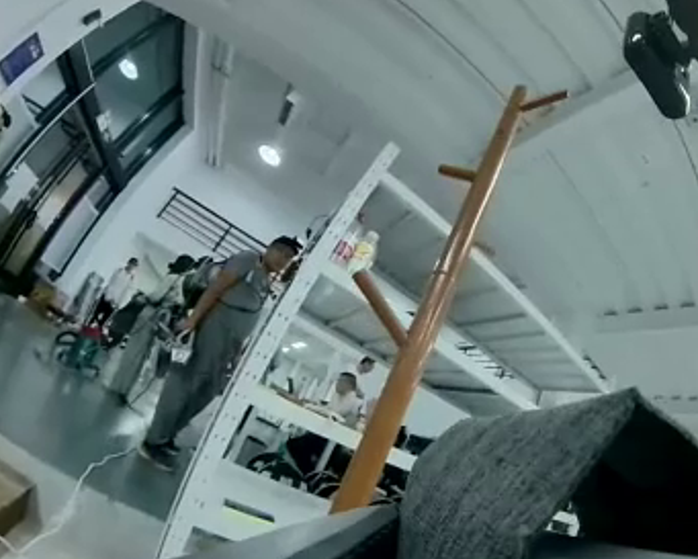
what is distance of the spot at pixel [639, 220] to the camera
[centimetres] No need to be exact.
Estimated at 151cm.
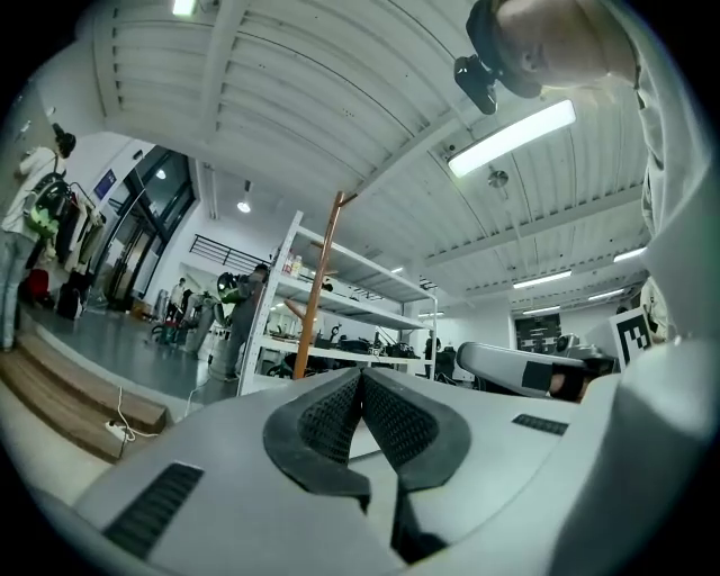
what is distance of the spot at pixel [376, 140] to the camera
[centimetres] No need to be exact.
Estimated at 132cm.
